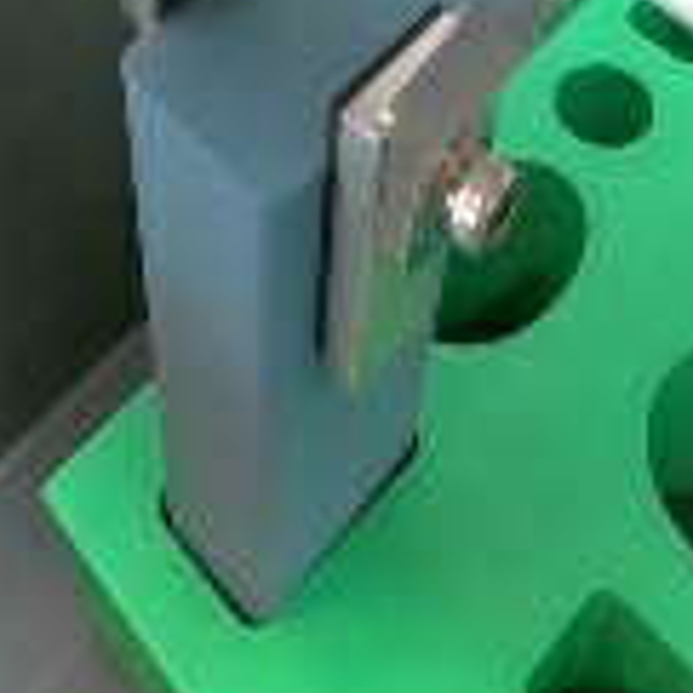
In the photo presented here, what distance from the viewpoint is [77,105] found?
0.822ft

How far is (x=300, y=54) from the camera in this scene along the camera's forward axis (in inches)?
4.91

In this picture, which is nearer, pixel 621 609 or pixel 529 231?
pixel 621 609

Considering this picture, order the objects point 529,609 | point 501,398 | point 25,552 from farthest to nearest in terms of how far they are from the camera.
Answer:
point 25,552 → point 501,398 → point 529,609

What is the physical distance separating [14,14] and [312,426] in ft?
0.449

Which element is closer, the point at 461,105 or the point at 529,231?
the point at 461,105

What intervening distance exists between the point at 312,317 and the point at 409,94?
0.032 m

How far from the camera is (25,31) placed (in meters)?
0.234

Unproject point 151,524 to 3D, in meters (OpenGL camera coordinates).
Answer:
(-0.043, -0.029, -0.191)

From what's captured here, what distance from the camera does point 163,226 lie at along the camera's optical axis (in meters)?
0.133

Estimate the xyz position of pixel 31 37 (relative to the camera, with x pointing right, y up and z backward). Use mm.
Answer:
(-85, 63, -235)

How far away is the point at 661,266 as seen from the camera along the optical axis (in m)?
0.225

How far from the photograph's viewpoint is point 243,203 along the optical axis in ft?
0.376

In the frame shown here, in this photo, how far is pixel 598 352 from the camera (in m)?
0.212

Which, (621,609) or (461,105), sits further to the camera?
(621,609)

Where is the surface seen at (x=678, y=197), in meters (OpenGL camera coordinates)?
(0.082, 0.028, -0.236)

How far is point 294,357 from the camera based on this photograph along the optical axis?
0.136 meters

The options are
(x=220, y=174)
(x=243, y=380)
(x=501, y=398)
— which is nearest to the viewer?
(x=220, y=174)

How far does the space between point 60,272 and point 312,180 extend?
164mm

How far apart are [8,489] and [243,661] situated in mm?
113

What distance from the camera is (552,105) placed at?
0.827ft

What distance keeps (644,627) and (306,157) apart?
0.109 m

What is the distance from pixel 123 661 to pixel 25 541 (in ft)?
0.170
